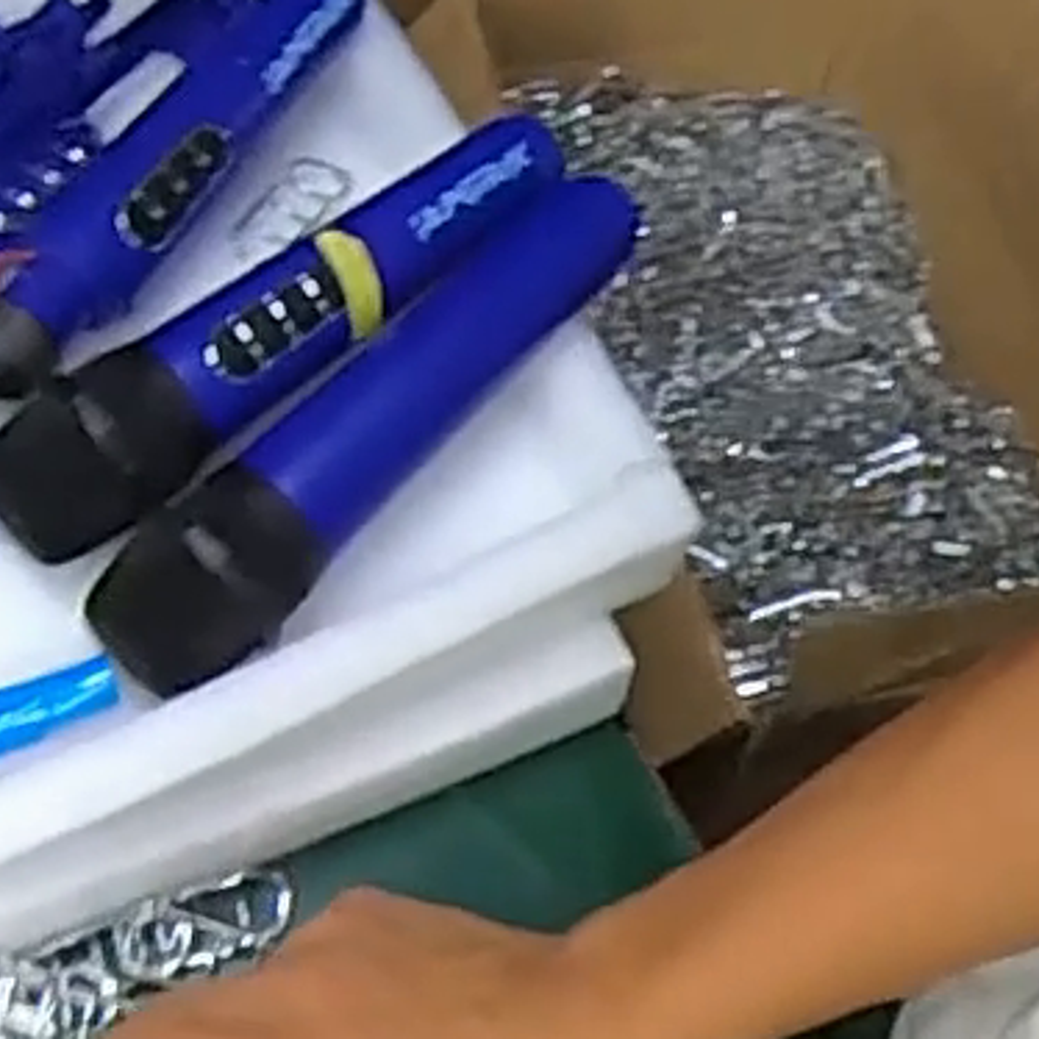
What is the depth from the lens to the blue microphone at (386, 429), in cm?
47.2
